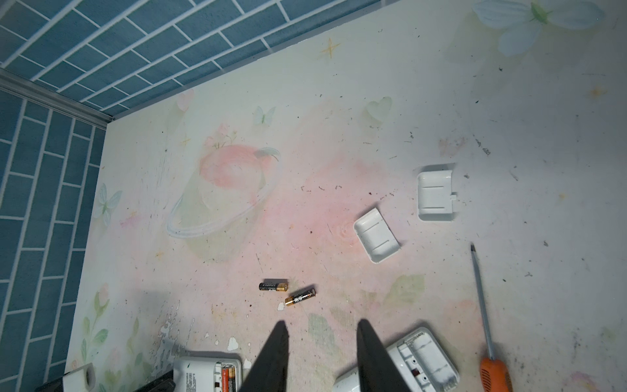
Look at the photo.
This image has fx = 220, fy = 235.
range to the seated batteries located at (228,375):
0.314 metres
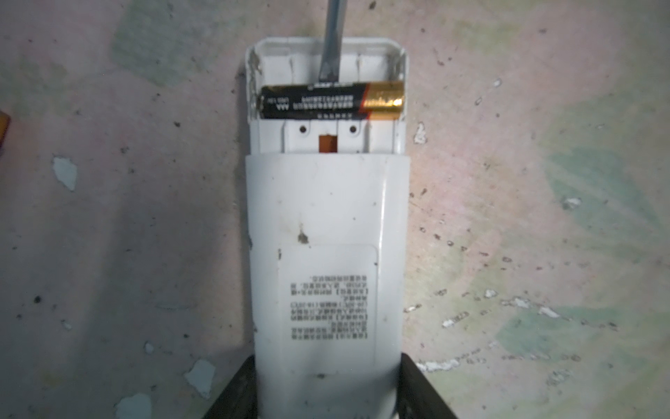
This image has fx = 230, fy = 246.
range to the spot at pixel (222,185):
0.092 metres
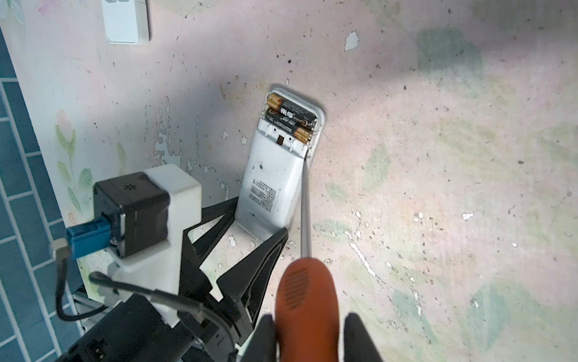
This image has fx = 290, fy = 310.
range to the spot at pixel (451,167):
0.188 metres
